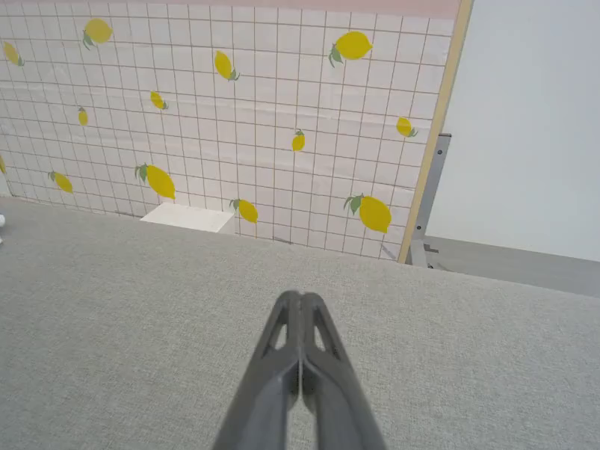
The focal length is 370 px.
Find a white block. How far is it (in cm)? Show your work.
Location: (218, 217)
Endpoints: (151, 211), (235, 224)
Apparent size = √((235 − 151)² + (224 − 211)²) = 85 px
Physical size ≈ 23.9 cm
Distance from the camera = focal length × physical size ÷ apparent size = 370 × 23.9 ÷ 85 = 104.0 cm
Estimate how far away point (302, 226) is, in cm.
99.6
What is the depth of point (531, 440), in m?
0.237
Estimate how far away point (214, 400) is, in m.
0.252
